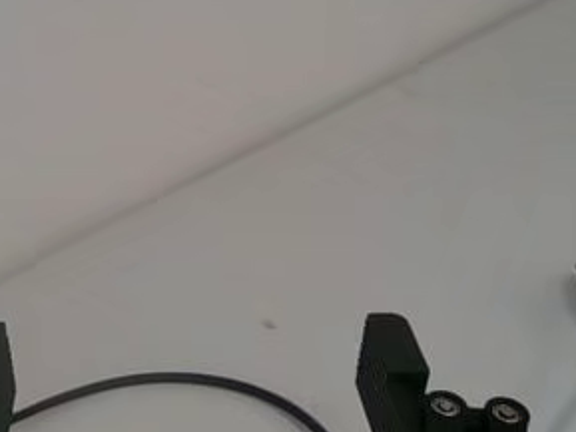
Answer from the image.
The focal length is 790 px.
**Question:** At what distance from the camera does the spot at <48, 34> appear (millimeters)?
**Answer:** about 462 mm

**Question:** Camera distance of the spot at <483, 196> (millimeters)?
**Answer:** about 508 mm

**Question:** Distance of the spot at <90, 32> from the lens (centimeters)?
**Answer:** about 48.1 cm

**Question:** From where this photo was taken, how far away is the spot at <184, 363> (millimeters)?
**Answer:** about 405 mm

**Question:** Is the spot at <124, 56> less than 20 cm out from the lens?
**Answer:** no

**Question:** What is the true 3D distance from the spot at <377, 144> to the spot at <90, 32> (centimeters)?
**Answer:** about 22.0 cm

